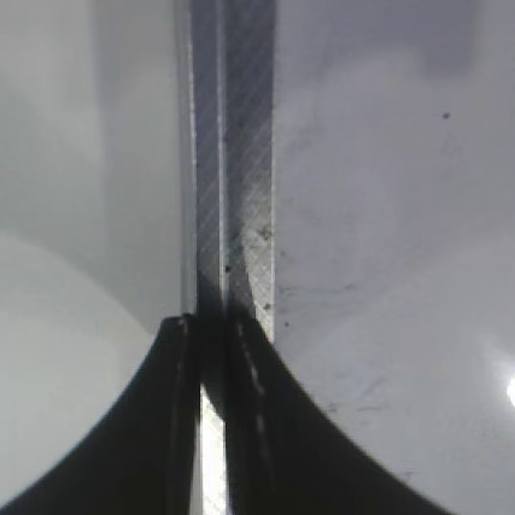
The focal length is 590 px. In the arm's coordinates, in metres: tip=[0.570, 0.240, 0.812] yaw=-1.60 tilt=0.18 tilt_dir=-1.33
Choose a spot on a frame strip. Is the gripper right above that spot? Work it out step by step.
Frame strip: pixel (212, 325)
Spot straight below the gripper: (201, 341)
Gap right in the picture ≈ 0.001 m
Gap up in the picture ≈ 0.008 m
Picture right, in the arm's axes = (cos(yaw), sin(yaw)) = (cos(-1.60), sin(-1.60)) = (-0.029, -1.000)
Picture up, in the arm's axes = (-sin(yaw), cos(yaw)) = (1.000, -0.029)
Move = gap right * picture right + gap up * picture up = 0.001 * (-0.029, -1.000) + 0.008 * (1.000, -0.029) = (0.008, -0.001) m
Goal = tip + move = (0.570, 0.240) + (0.008, -0.001) = (0.578, 0.239) m
Distance to move = sqrt(0.008^2 + (-0.001)^2) = 0.008 m
Lined up (within 0.02 m)? 0.008 < 0.02, so yes
